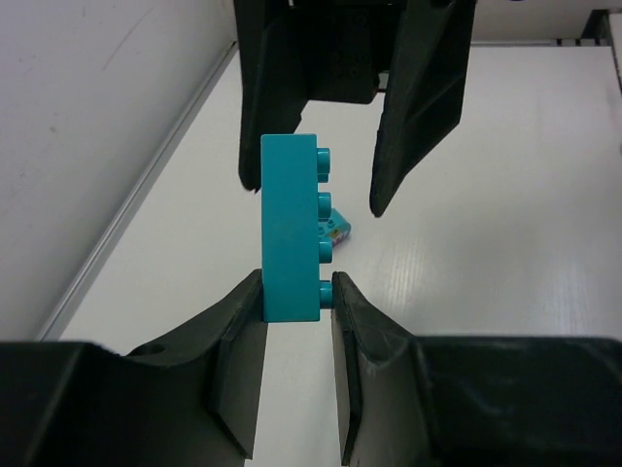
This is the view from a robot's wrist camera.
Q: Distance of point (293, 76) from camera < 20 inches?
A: yes
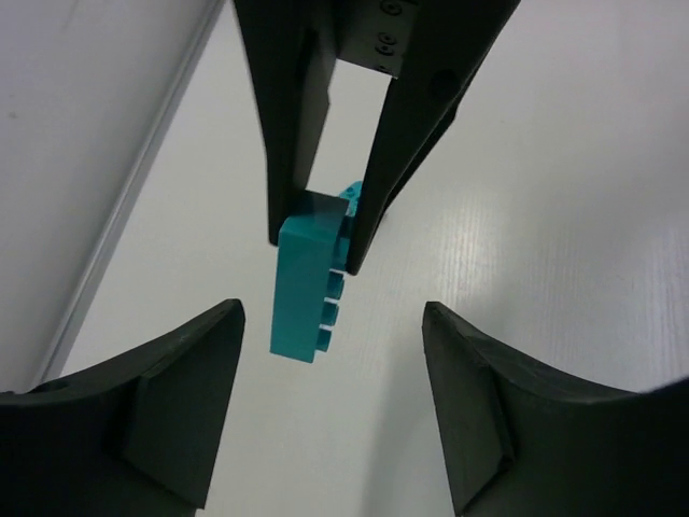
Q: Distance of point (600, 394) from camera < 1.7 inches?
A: no
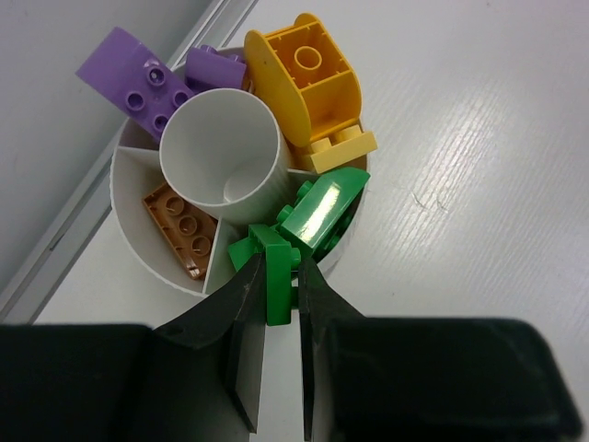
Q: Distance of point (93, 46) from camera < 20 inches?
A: yes
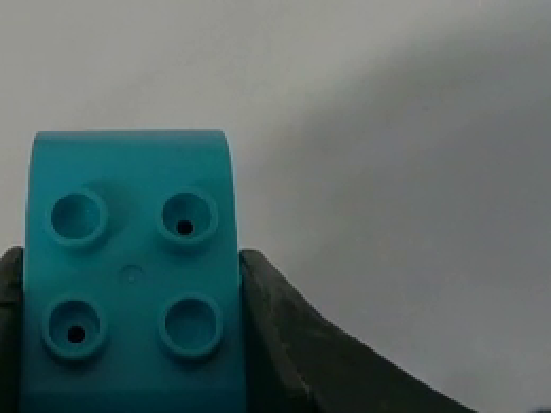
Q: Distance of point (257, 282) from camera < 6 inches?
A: yes
